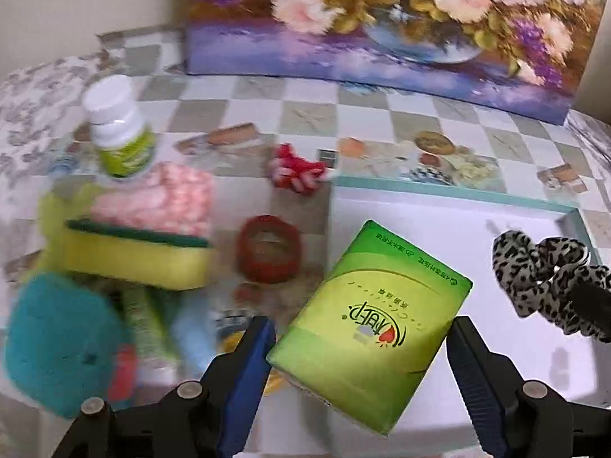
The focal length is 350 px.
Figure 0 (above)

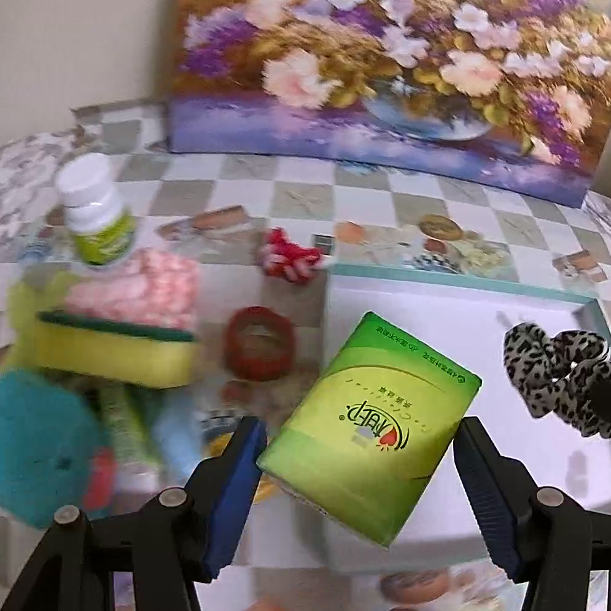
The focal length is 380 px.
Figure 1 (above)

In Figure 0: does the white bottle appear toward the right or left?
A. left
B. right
A
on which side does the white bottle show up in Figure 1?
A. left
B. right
A
